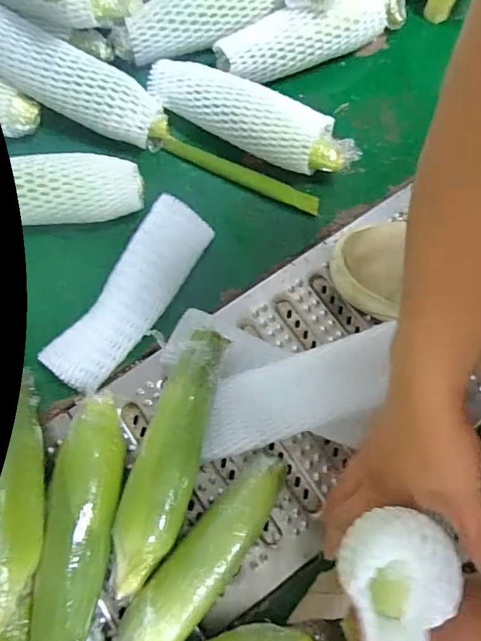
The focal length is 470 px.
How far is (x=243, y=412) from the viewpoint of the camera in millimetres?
438

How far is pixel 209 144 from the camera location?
21.71 inches

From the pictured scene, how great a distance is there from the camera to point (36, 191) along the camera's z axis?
1.530 ft

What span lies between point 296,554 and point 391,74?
22.45 inches

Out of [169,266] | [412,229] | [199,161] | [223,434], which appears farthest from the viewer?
[199,161]

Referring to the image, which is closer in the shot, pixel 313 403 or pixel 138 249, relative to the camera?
pixel 313 403

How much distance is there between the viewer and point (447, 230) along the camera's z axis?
0.267 m

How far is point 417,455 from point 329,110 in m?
0.440

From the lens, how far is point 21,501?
0.366 meters

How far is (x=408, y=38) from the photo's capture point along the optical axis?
60.0 cm

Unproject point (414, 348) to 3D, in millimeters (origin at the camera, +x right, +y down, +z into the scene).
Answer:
(107, 17, 289)

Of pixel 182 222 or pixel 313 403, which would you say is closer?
pixel 313 403

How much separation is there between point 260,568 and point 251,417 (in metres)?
0.140

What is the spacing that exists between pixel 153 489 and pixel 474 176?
0.327m

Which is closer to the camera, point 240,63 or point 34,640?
point 34,640

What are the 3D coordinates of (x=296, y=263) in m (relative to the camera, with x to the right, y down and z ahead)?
(0.061, -0.062, 0.511)

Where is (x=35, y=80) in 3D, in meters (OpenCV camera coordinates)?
(-0.223, -0.261, 0.507)

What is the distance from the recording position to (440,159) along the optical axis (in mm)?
258

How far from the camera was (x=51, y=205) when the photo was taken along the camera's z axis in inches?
18.67

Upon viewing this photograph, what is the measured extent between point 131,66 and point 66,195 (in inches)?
8.99

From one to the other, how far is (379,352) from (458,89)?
0.231 metres

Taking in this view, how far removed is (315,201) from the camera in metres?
0.522

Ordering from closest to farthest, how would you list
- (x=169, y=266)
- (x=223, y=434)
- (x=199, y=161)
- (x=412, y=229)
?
(x=412, y=229) → (x=223, y=434) → (x=169, y=266) → (x=199, y=161)
